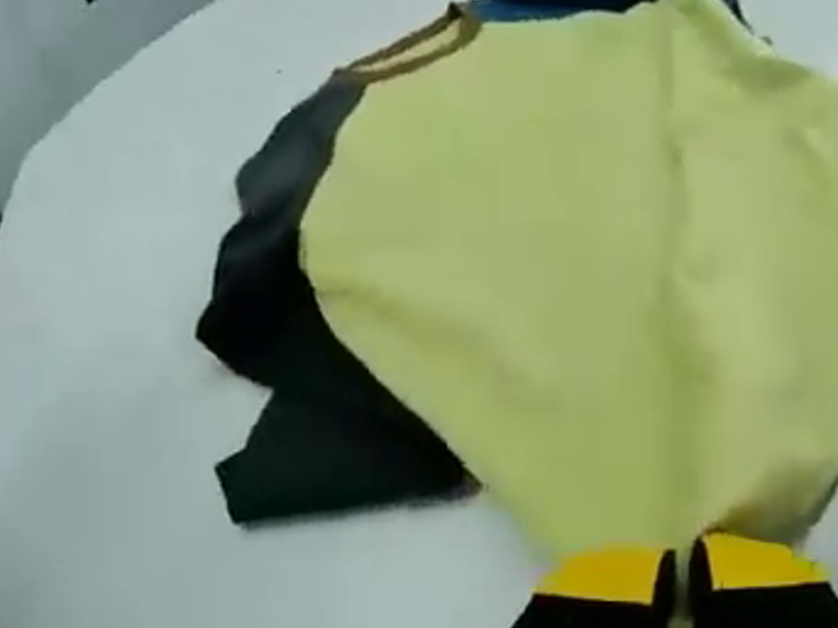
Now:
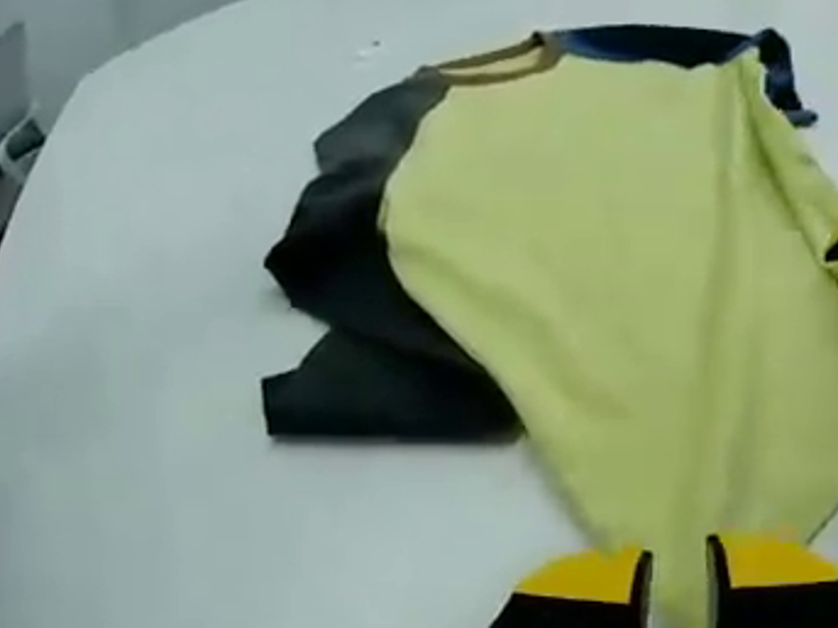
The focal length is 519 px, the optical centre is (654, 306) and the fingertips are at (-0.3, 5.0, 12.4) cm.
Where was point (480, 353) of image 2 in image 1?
[415, 394]
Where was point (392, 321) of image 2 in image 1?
[327, 374]
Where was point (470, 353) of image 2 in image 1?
[404, 397]
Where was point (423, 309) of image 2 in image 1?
[354, 353]
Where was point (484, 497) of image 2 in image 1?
[447, 553]
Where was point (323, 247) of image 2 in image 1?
[254, 302]
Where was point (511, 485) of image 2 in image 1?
[468, 535]
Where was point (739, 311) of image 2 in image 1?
[703, 276]
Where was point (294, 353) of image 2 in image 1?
[241, 431]
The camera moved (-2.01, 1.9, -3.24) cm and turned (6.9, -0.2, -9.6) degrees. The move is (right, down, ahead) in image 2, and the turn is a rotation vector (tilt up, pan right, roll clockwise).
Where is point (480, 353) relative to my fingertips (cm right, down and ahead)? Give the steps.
In image 1: (415, 394)
Lens distortion: too large to triangulate
Depth ≈ 20.1 cm
Right of the camera ≈ -7.0 cm
Down from the camera ≈ 1.9 cm
Offset = (right, down, depth) - fingertips = (-7.0, 1.9, 20.1) - (-0.3, 5.0, 12.4) = (-6.7, -3.1, 7.7) cm
Between the fingers? no
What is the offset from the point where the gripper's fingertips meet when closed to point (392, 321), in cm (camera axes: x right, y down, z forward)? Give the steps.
In image 1: (327, 374)
Lens distortion: too large to triangulate
Depth ≈ 20.5 cm
Right of the camera ≈ -11.4 cm
Down from the camera ≈ 0.6 cm
Offset = (right, down, depth) - fingertips = (-11.4, 0.6, 20.5) - (-0.3, 5.0, 12.4) = (-11.1, -4.4, 8.1) cm
Between the fingers? no
